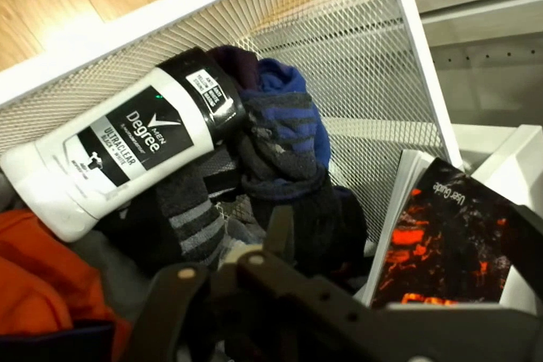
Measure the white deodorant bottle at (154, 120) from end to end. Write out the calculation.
Real size ≈ 14.6 cm
Opposite edges: (27, 205), (225, 74)
Size in the image = sqrt((225 - 27)^2 + (205 - 74)^2) = 237 px
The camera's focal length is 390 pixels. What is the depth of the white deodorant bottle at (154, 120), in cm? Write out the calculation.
Distance from the camera = focal length * real size / size in the image = 390 * 14.6 / 237 = 24.0 cm
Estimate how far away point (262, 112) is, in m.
0.29
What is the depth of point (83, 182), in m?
0.25
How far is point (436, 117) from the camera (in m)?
0.30
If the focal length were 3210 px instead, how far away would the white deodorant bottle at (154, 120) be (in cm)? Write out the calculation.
Distance from the camera = focal length * real size / size in the image = 3210 * 14.6 / 237 = 197.7 cm
